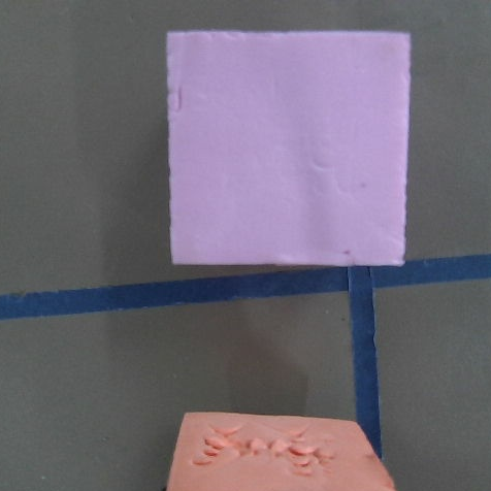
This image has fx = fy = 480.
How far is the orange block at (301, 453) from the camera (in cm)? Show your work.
Real size ≈ 6.0 cm
Endpoints: (173, 453), (375, 453)
Apparent size = 375 − 173 = 202 px
Depth = focal length × real size / apparent size = 480 × 6.0 / 202 = 14.3 cm
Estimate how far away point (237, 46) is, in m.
0.120
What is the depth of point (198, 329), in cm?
18.6
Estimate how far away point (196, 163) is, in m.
0.123
